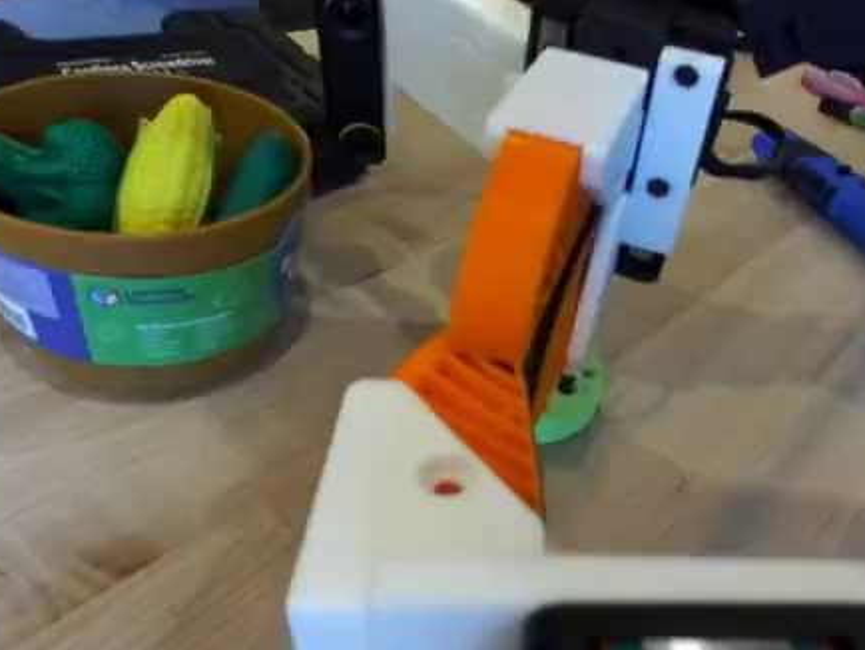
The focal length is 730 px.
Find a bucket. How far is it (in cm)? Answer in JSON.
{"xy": [144, 314], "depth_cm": 28.5}
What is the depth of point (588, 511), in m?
0.332
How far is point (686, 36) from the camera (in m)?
0.211
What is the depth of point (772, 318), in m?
0.482
